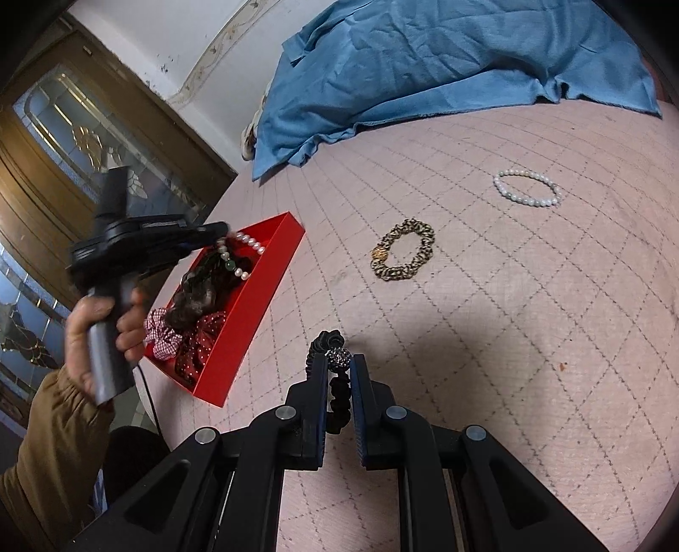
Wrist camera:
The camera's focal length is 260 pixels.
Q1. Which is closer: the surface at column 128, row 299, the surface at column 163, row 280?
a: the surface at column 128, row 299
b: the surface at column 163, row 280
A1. a

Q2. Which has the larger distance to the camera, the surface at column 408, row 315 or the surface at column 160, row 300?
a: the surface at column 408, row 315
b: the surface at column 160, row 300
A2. b

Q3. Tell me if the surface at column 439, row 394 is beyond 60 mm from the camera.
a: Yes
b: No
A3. a

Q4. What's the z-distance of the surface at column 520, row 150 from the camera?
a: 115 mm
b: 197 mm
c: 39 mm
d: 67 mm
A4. b

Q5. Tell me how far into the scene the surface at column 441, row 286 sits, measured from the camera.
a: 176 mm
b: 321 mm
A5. a

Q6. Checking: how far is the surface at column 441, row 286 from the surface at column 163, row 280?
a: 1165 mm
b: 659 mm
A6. a

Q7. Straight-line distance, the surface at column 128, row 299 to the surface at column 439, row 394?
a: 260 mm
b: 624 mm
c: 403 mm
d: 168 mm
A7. a

